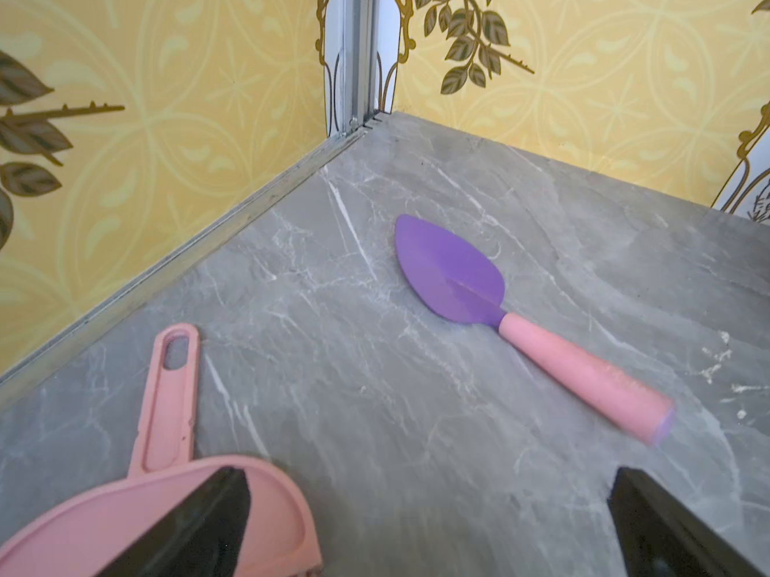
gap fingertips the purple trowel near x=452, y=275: 0.203 metres
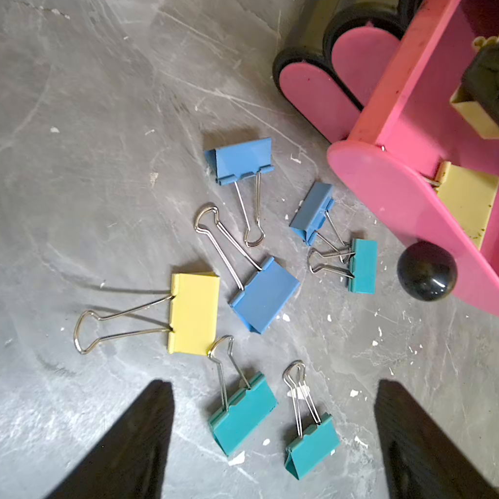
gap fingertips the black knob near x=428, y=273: 0.117 metres
